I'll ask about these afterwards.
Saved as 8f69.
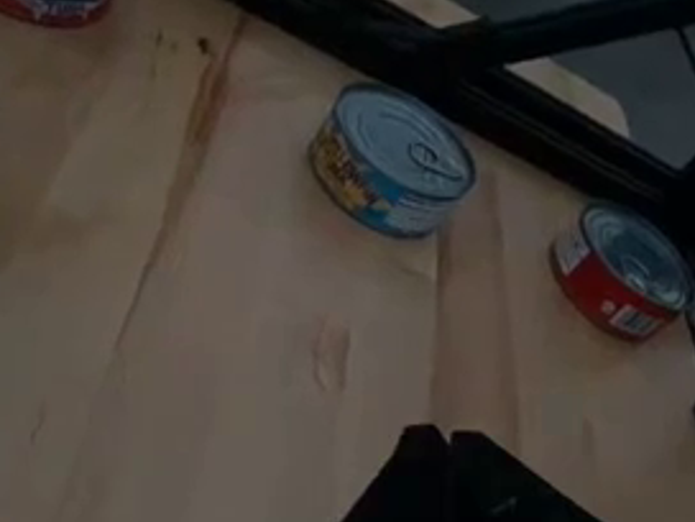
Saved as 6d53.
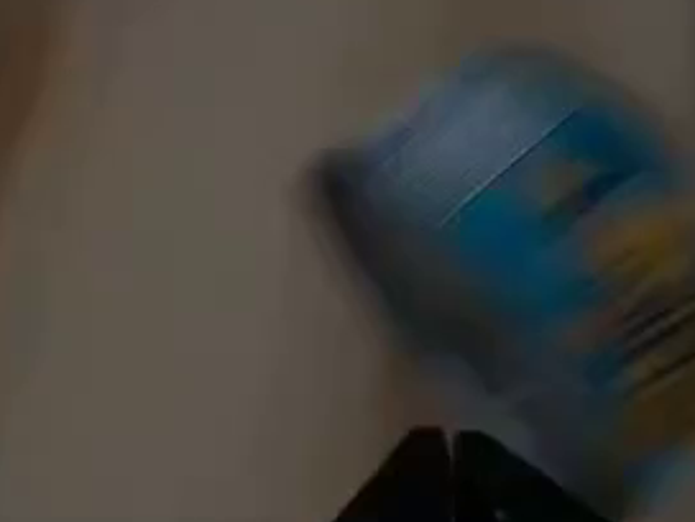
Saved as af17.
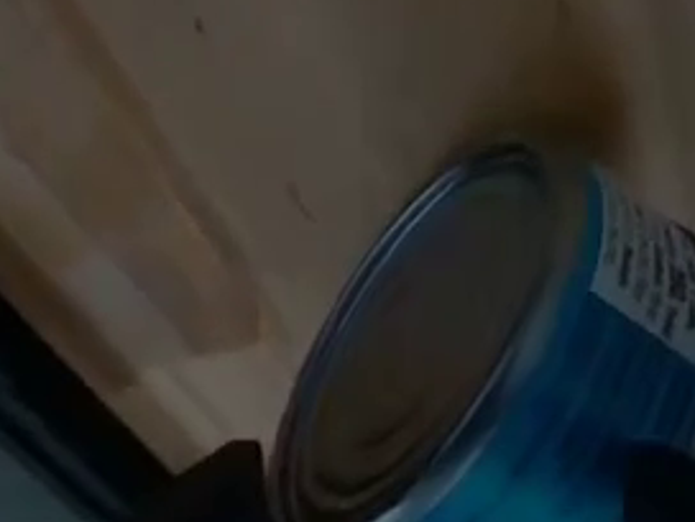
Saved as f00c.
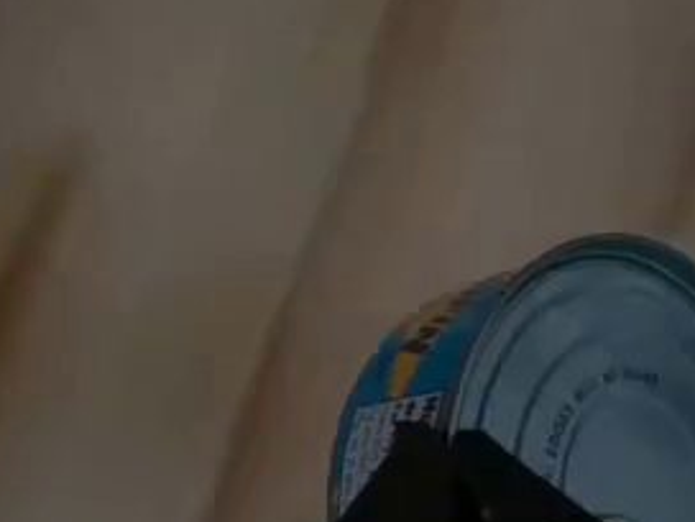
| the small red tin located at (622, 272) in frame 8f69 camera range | 0.47 metres |
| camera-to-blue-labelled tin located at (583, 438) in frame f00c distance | 0.12 metres |
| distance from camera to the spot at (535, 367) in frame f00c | 0.12 metres |
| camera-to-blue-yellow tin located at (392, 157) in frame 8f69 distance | 0.43 metres |
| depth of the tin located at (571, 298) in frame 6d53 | 0.11 metres |
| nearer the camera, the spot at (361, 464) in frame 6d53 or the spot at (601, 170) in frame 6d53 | The spot at (601, 170) in frame 6d53 |
